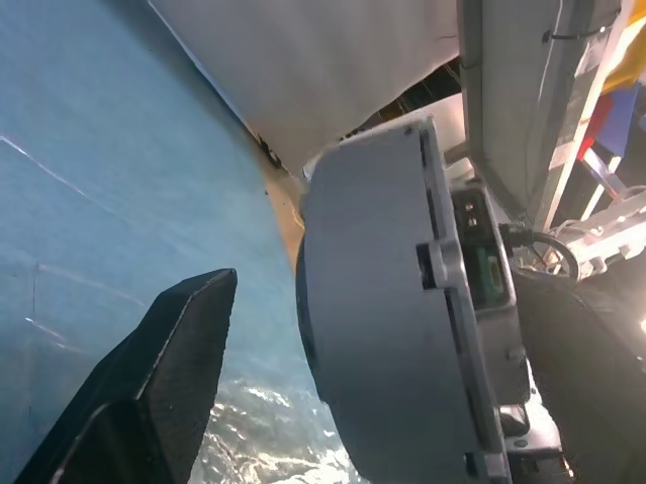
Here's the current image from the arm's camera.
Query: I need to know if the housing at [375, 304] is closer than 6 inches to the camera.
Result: yes
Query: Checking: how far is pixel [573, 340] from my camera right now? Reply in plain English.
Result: 2.9 inches or so.
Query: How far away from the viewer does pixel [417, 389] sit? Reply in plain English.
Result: Roughly 3.0 inches.
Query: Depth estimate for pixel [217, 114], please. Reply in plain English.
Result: That's 23.7 inches.
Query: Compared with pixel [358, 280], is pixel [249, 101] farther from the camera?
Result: yes
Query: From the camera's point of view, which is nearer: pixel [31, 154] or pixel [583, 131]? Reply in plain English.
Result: Should be pixel [31, 154].
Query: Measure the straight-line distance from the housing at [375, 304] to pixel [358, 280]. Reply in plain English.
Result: Close to 0.2 inches.
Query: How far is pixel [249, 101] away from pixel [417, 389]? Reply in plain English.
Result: approx 27.2 inches
